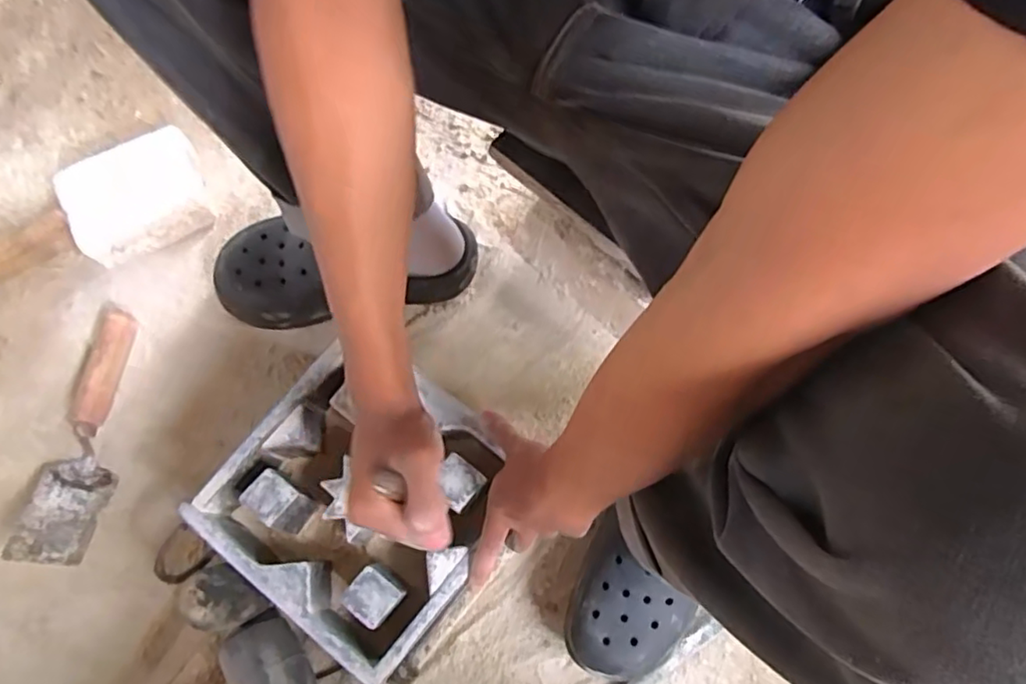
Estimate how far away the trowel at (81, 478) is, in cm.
65.1
